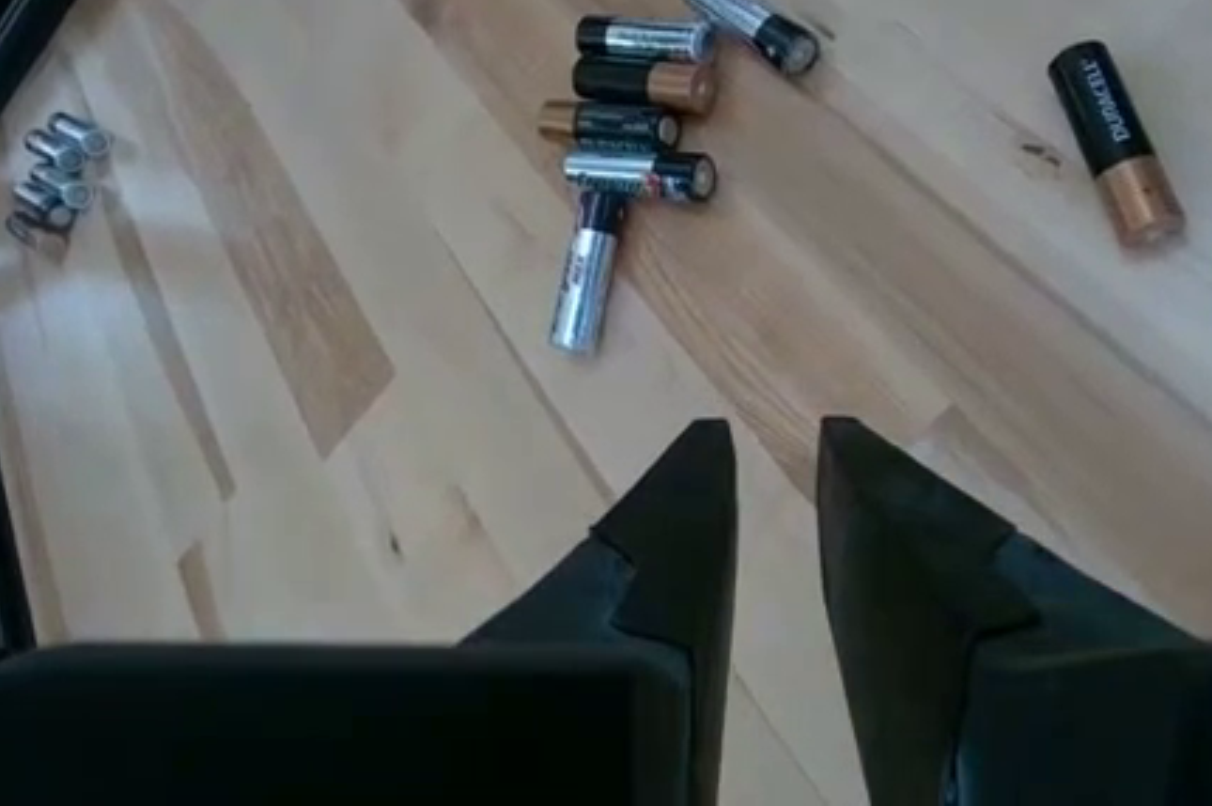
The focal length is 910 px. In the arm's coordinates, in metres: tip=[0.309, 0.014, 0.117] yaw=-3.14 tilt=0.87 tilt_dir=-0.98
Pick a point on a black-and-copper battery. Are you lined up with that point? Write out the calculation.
Black-and-copper battery: at (1140, 201)
Going straight down, the gripper lands at: (1022, 536)
Offset right in the image: about 0.036 m
Offset up in the image: about 0.069 m
Image right, in the arm's axes = (cos(yaw), sin(yaw)) = (cos(-3.14), sin(-3.14)) = (-1.000, -0.002)
Image up, in the arm's axes = (-sin(yaw), cos(yaw)) = (0.002, -1.000)
Move = offset right * image right + offset up * image up = 0.036 * (-1.000, -0.002) + 0.069 * (0.002, -1.000) = (-0.036, -0.069) m
Goal = tip + move = (0.309, 0.014) + (-0.036, -0.069) = (0.273, -0.055) m
Distance to move = sqrt((-0.036)^2 + (-0.069)^2) = 0.078 m
Lined up (within 0.02 m)? 0.078 >= 0.02, so no
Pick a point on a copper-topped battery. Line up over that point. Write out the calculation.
Copper-topped battery: at (677, 85)
Going straight down, the gripper lands at: (1022, 536)
Offset right in the image: about -0.080 m
Offset up in the image: about 0.133 m
Image right, in the arm's axes = (cos(yaw), sin(yaw)) = (cos(-3.14), sin(-3.14)) = (-1.000, -0.002)
Image up, in the arm's axes = (-sin(yaw), cos(yaw)) = (0.002, -1.000)
Move = offset right * image right + offset up * image up = -0.080 * (-1.000, -0.002) + 0.133 * (0.002, -1.000) = (0.080, -0.133) m
Goal = tip + move = (0.309, 0.014) + (0.080, -0.133) = (0.389, -0.119) m
Distance to move = sqrt(0.080^2 + (-0.133)^2) = 0.155 m
Lined up already (within 0.02 m)? 0.155 >= 0.02, so no
